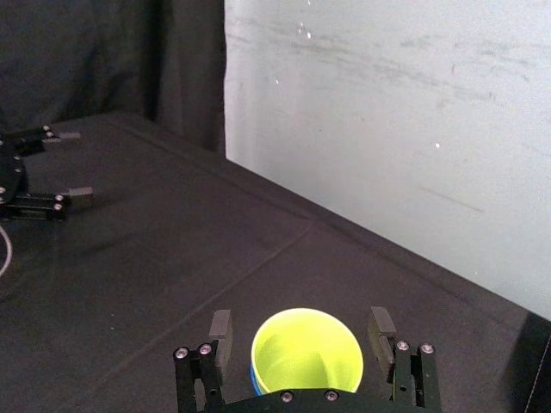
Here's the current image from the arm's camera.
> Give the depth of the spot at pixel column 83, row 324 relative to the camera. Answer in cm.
Somewhere near 30.7 cm.
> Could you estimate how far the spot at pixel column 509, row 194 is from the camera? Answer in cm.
It's about 54.3 cm away.
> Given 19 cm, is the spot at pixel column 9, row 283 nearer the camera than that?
nope
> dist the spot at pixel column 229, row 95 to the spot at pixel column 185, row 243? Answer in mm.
The distance is about 640 mm.
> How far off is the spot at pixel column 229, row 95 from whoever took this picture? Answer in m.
Looks like 0.936 m.
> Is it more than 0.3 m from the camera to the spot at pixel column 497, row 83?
yep
